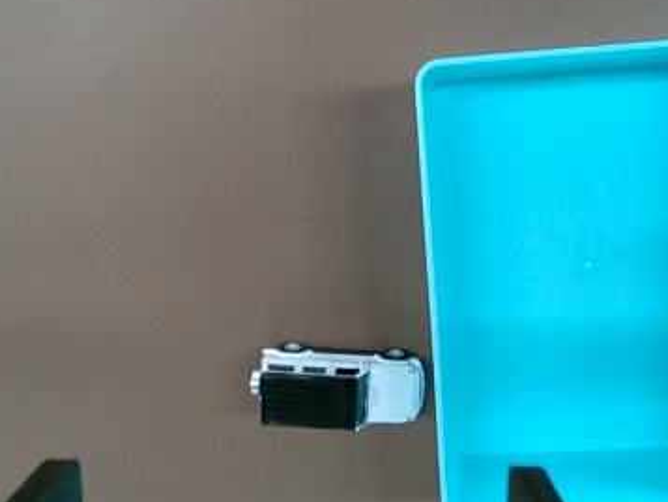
Can you see the toy?
Answer: Yes
Give me the depth of point [275, 377]. In centimeters, please. Just the number.
Answer: 53.8
